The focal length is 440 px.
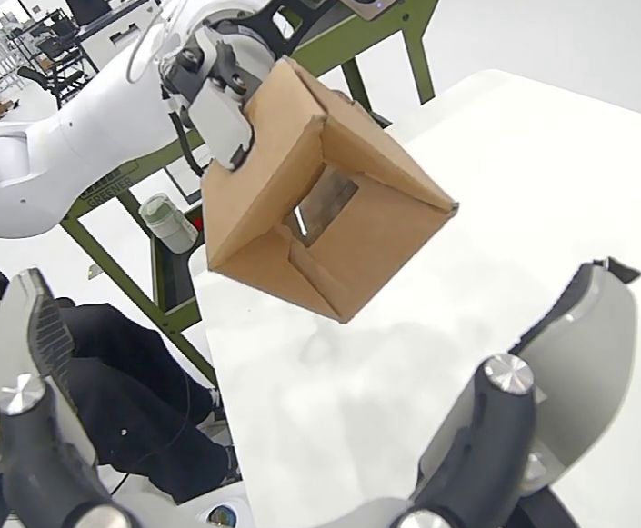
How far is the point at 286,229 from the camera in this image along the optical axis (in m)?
0.208

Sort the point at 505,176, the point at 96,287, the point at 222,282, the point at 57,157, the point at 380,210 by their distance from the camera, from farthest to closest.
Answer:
the point at 96,287 → the point at 222,282 → the point at 505,176 → the point at 57,157 → the point at 380,210

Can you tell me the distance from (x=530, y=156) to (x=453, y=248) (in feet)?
0.553

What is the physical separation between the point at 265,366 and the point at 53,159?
0.315 meters

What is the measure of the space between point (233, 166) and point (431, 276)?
1.153 ft

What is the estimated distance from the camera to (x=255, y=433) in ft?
1.506

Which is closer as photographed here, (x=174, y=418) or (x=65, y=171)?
(x=65, y=171)

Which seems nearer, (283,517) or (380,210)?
(380,210)

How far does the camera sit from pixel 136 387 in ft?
2.597

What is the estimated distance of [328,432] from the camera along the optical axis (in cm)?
43.0

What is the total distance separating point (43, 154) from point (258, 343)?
12.41 inches

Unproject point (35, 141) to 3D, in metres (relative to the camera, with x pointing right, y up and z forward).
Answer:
(-0.279, 0.118, 0.390)

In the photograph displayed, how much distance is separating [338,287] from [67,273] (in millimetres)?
2343

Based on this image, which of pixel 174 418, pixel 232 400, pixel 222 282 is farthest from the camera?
pixel 174 418

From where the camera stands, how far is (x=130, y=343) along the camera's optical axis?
0.850 m

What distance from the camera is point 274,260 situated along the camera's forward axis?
0.201 meters

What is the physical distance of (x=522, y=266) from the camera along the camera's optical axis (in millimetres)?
466

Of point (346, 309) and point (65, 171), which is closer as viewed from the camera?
point (346, 309)

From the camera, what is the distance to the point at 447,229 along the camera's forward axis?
21.21 inches

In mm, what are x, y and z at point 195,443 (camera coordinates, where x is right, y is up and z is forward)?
(-265, -370, 880)

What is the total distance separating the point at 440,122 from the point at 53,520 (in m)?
0.716

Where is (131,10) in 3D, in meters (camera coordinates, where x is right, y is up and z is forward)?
(-0.684, 0.902, 1.446)

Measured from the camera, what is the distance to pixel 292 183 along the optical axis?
177mm
